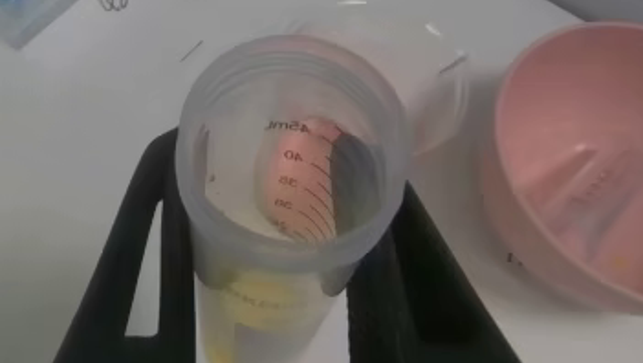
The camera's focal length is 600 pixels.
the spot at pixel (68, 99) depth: 0.330 m
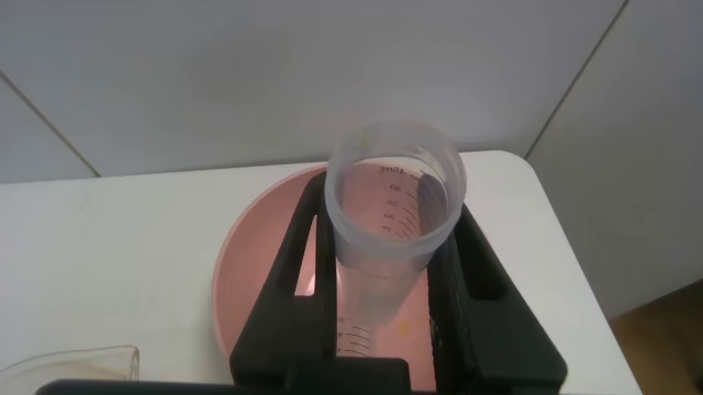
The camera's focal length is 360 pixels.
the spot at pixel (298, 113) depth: 0.276 m
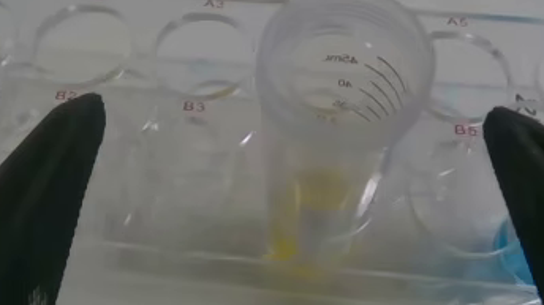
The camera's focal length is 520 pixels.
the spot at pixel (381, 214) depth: 0.194 m
